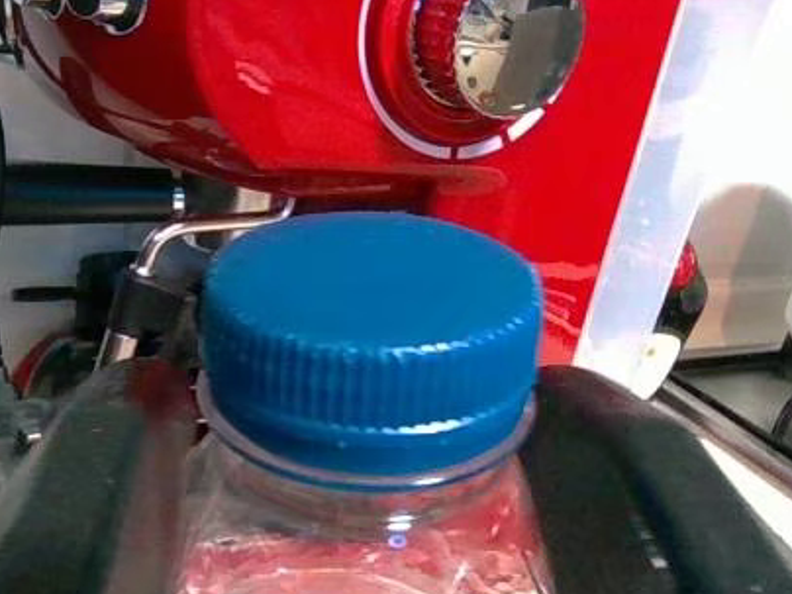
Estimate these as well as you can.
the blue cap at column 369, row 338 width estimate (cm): 3.0
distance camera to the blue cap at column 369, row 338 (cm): 6.5
